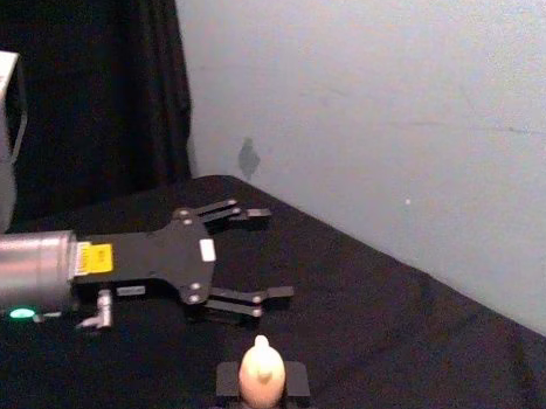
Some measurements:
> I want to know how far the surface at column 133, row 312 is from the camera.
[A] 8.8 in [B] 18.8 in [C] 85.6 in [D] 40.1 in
B
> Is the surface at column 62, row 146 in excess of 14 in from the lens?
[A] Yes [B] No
A
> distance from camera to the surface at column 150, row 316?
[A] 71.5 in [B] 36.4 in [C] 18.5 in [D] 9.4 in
C
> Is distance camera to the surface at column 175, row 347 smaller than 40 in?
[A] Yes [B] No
A
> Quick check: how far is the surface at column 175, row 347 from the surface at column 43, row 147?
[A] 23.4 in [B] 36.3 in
A
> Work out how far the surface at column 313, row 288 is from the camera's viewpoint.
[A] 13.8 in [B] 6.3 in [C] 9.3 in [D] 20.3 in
D
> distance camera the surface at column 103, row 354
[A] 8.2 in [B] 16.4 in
B
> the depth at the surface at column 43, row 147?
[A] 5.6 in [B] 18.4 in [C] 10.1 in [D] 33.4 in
D
